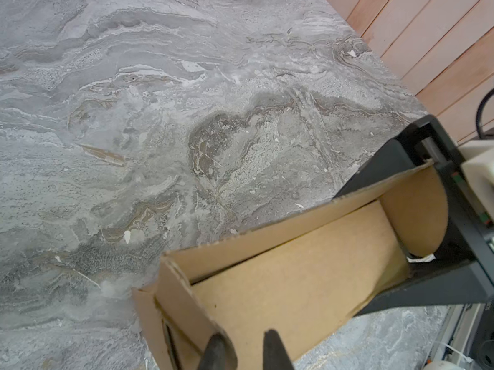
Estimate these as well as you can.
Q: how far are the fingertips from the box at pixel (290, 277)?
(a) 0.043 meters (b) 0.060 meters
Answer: (a)
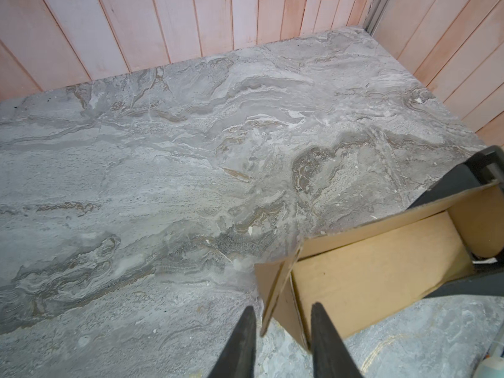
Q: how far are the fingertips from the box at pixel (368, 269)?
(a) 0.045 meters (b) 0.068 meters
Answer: (b)
